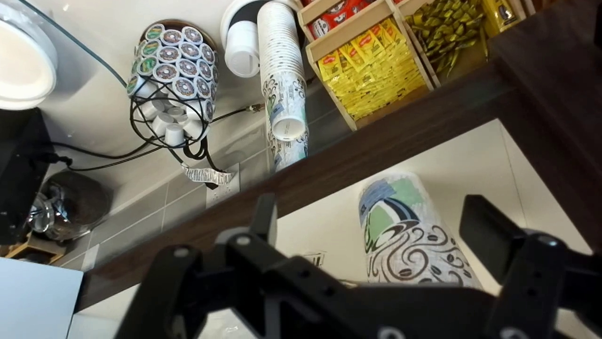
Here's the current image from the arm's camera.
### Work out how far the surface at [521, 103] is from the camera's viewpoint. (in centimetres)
25.5 cm

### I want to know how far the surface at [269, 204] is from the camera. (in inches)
5.7 in

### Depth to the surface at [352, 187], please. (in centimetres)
31.0 cm

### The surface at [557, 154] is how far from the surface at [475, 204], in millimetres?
121 mm

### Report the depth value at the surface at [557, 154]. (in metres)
0.224 m

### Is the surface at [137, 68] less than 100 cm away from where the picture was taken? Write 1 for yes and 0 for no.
1

